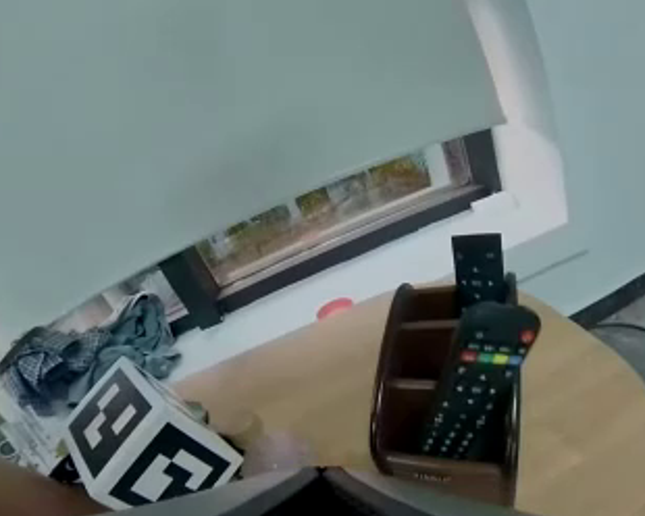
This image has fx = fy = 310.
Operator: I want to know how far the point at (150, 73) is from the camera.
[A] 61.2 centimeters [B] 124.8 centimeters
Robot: A
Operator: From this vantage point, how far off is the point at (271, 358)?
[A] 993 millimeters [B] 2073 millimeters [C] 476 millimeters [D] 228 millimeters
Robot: C
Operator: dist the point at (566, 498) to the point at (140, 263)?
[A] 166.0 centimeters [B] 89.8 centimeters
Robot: B
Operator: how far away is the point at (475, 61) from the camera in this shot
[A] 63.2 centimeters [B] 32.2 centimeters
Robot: A
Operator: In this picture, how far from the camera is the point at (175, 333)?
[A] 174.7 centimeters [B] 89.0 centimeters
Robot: B
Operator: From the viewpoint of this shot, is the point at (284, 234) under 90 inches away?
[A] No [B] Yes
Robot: B
